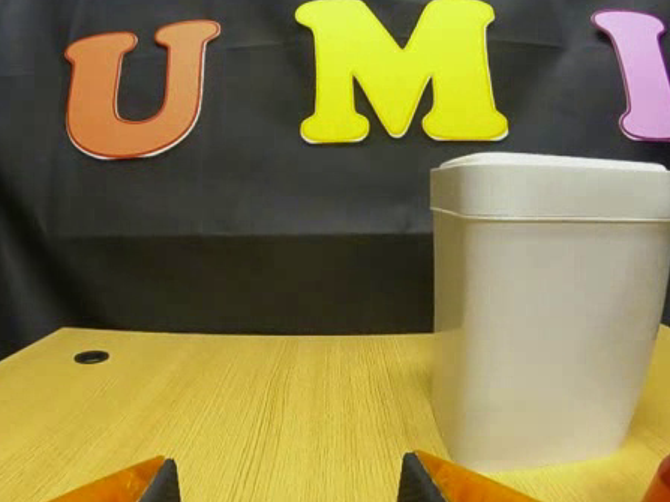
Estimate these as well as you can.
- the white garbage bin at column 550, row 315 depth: 31.6 centimetres
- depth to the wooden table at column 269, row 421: 42.7 centimetres
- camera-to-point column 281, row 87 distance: 73.2 centimetres
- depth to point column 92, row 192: 72.4 centimetres
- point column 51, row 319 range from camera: 75.6 centimetres
